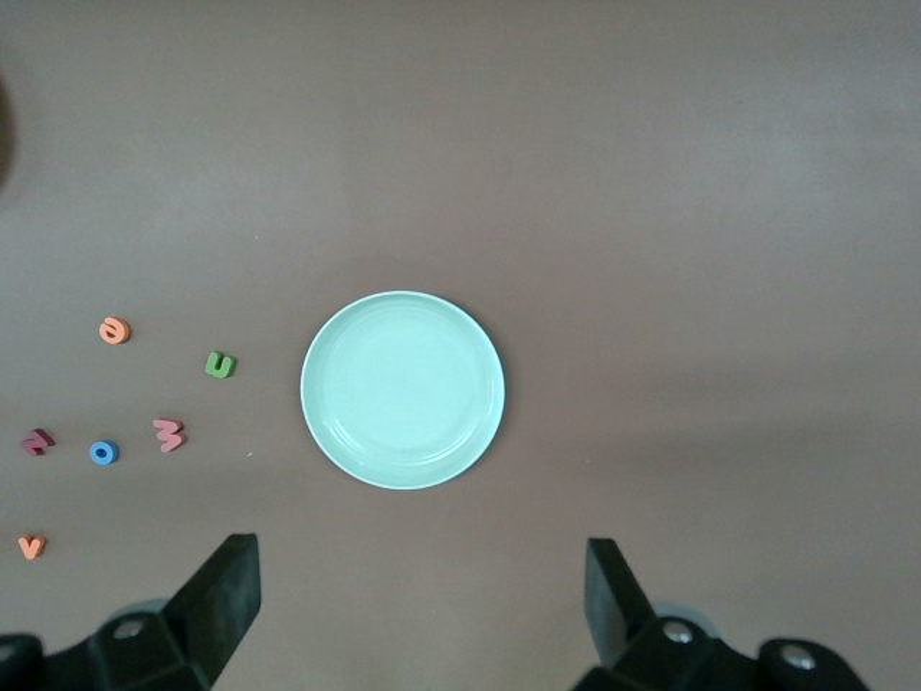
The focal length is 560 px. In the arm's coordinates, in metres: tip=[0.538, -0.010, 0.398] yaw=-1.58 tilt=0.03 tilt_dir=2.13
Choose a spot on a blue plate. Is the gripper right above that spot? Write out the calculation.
Blue plate: pixel (400, 377)
Where the gripper would land: (459, 355)
Error right in the image ≈ -0.060 m
Error up in the image ≈ -0.023 m
Image right, in the arm's axes = (cos(yaw), sin(yaw)) = (cos(-1.58), sin(-1.58)) = (-0.009, -1.000)
Image up, in the arm's axes = (-sin(yaw), cos(yaw)) = (1.000, -0.009)
Move = error right × image right + error up × image up = -0.060 × (-0.009, -1.000) + (-0.023) × (1.000, -0.009) = (-0.022, 0.060) m
New position = tip + move = (0.538, -0.010) + (-0.022, 0.060) = (0.516, 0.050) m
Length of the move = √((-0.022)² + 0.060²) = 0.064 m
Lined up (within 0.02 m)? 0.064 ≥ 0.02, so no
